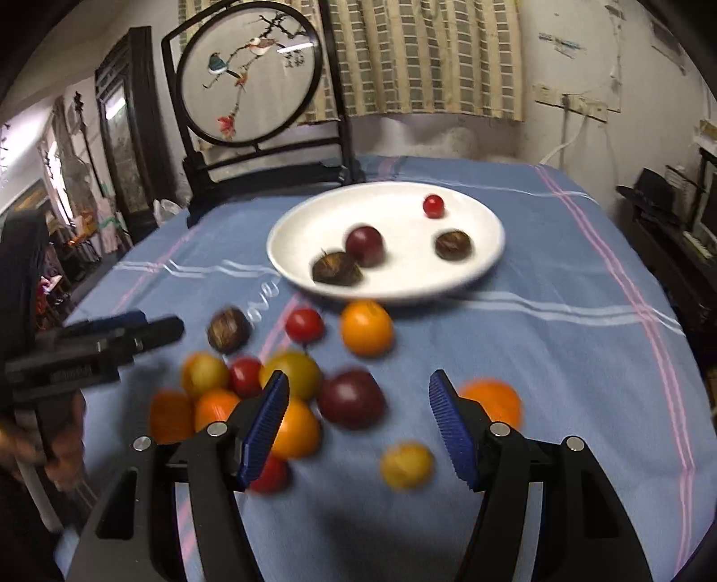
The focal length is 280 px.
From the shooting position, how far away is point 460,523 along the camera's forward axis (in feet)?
0.345

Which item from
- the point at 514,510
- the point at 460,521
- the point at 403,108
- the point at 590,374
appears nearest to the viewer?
the point at 514,510

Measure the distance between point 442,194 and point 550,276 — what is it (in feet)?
0.594

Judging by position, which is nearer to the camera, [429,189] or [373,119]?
[429,189]

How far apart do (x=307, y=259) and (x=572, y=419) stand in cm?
28.9

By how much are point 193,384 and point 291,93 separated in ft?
1.459

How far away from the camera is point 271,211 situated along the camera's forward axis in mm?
437

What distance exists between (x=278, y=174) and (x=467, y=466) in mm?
509

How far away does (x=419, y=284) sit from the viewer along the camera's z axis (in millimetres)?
245

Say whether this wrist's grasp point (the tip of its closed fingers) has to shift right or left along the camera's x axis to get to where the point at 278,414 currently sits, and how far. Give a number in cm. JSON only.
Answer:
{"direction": "left", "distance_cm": 3.2}

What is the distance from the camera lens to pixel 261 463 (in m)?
0.072

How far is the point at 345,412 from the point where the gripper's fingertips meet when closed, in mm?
28

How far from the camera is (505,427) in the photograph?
0.238ft

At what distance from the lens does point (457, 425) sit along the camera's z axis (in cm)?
8.1

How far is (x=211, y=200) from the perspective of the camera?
0.512 metres

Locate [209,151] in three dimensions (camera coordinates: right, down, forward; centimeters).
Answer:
(-78.5, -79.5, 111.2)

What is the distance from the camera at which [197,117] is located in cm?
36.9

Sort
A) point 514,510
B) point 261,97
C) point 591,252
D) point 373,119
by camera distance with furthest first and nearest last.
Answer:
point 373,119, point 261,97, point 591,252, point 514,510

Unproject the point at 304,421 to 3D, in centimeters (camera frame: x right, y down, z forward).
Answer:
(-3.1, 6.5, 14.1)

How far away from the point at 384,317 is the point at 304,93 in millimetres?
400

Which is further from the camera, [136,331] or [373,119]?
[373,119]

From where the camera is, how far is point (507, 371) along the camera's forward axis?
17.2cm

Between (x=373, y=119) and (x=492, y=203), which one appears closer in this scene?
(x=492, y=203)

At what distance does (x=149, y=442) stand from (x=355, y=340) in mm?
142

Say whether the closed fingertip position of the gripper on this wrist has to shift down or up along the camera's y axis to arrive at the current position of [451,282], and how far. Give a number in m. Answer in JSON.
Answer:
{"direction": "up", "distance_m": 0.053}

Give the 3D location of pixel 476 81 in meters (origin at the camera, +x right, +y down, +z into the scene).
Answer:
(0.366, -0.703, 0.597)

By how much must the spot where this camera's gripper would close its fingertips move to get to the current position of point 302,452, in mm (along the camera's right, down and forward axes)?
(-34, 46, 7)
